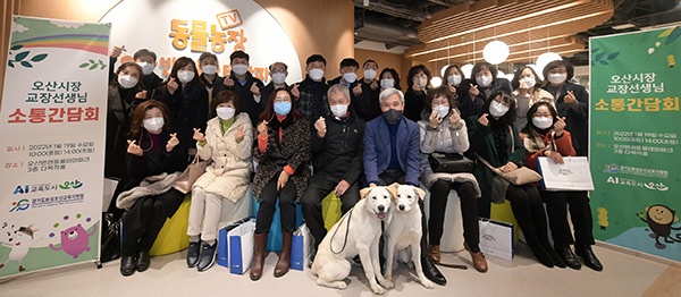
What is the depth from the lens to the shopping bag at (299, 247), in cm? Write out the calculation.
Opposite edges: (303, 224), (299, 270)
True span across the view: about 38.0 cm
Span in the image = sqrt((303 - 299)^2 + (270 - 224)^2) = 46 px
Focal length: about 340 px
Distance from the camera = focal length * true span / span in the image = 340 * 38.0 / 46 = 280.9 cm
